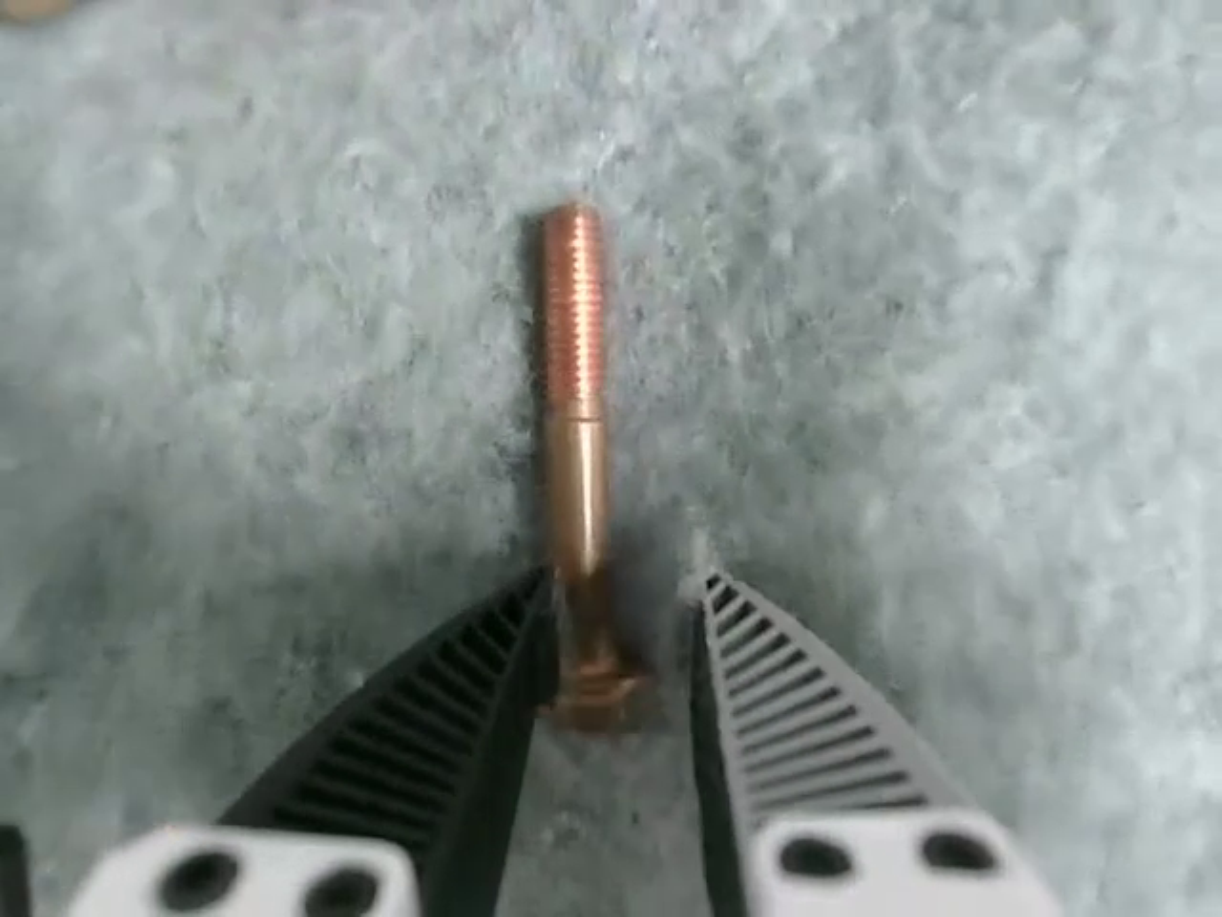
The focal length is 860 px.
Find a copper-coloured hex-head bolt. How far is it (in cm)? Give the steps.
Position in the image: (596, 686)
Endpoints: (573, 205), (597, 727)
Apparent size = √((597 − 573)² + (727 − 205)²) = 523 px
Physical size ≈ 7.4 cm
Distance = focal length × physical size ÷ apparent size = 860 × 7.4 ÷ 523 = 12.2 cm
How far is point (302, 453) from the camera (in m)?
0.13
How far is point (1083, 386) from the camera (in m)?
0.13
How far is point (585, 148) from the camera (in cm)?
12.4
